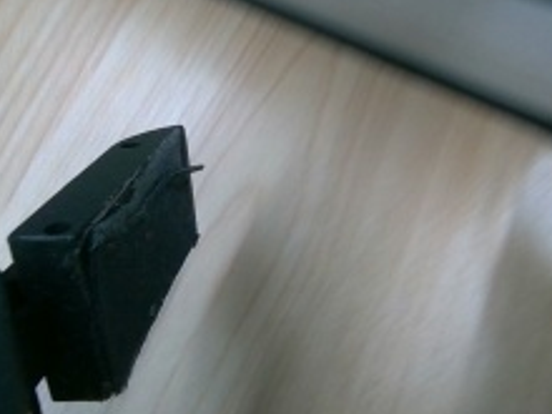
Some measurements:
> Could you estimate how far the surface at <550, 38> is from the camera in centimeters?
9.3 centimetres
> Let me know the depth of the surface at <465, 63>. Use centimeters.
11.3 centimetres
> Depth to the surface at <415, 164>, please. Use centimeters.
11.7 centimetres
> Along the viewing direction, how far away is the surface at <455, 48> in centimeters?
11.0 centimetres
